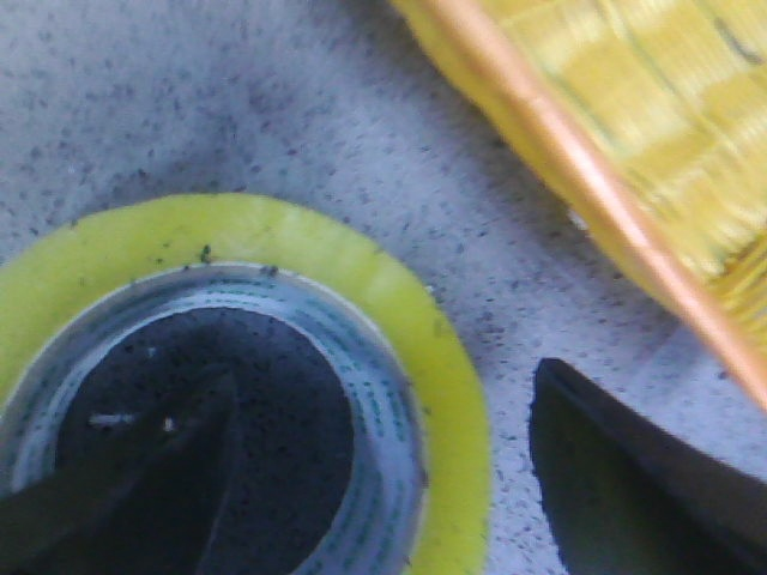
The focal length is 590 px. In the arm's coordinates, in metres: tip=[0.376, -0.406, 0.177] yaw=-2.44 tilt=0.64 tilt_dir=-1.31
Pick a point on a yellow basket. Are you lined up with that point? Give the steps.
Yellow basket: at (629, 101)
Spot straight below the gripper: (329, 420)
Offset right in the picture: about 0.104 m
Offset up in the picture: about 0.111 m
Picture right, in the arm's axes = (cos(yaw), sin(yaw)) = (cos(-2.44), sin(-2.44)) = (-0.764, -0.645)
Picture up, in the arm's axes = (-sin(yaw), cos(yaw)) = (0.645, -0.764)
Move = offset right * picture right + offset up * picture up = 0.104 * (-0.764, -0.645) + 0.111 * (0.645, -0.764) = (-0.008, -0.152) m
Goal = tip + move = (0.376, -0.406) + (-0.008, -0.152) = (0.368, -0.558) m
Length of the move = sqrt((-0.008)^2 + (-0.152)^2) = 0.152 m
Lined up (within 0.02 m)? 0.152 >= 0.02, so no
